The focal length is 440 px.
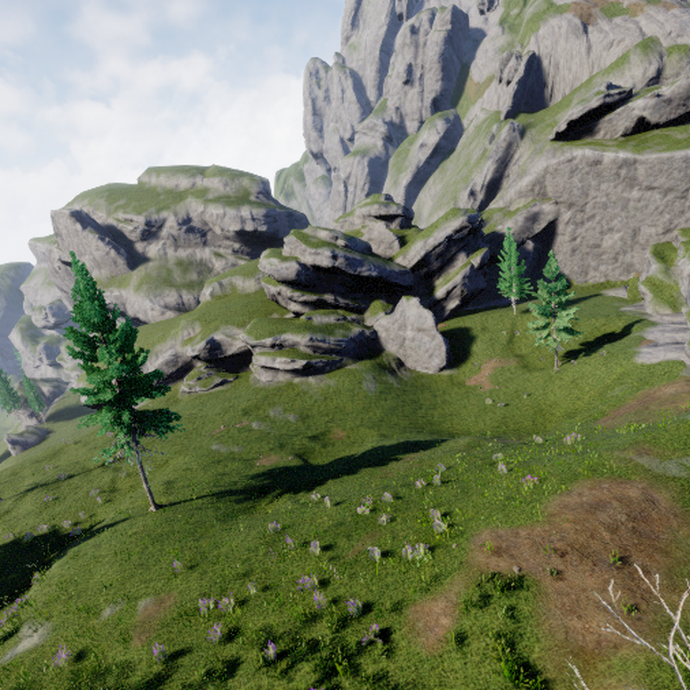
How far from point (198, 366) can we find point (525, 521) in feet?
152

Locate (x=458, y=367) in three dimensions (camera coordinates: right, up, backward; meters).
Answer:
(12.73, -2.71, -50.04)

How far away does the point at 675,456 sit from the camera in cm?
1875

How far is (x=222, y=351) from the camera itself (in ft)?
176

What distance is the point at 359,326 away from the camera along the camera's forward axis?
53006mm

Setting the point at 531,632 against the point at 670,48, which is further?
the point at 670,48

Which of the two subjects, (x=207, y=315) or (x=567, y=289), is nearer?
(x=207, y=315)

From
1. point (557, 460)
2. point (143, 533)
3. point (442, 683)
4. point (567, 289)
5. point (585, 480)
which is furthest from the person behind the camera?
point (567, 289)

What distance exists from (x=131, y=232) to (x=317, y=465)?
57.8 m

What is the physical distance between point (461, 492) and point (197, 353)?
39.4m

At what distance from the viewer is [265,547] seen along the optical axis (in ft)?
65.5

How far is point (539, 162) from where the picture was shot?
2554 inches

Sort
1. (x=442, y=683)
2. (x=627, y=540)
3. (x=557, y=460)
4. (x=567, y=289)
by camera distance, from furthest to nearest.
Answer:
(x=567, y=289) > (x=557, y=460) > (x=627, y=540) > (x=442, y=683)

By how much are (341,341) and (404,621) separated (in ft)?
123

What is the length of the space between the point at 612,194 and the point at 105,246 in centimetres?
7238

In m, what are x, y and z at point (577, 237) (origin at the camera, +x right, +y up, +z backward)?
(31.64, 14.41, -62.74)

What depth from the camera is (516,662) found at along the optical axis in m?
11.8

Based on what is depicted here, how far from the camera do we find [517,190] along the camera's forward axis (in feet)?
220

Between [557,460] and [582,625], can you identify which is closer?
[582,625]

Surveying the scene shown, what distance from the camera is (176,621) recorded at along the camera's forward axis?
1604 centimetres

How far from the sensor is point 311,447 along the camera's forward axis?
35.3m

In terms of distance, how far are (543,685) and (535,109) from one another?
91.0 m

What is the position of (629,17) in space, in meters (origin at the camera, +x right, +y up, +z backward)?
(44.88, 51.76, -75.83)
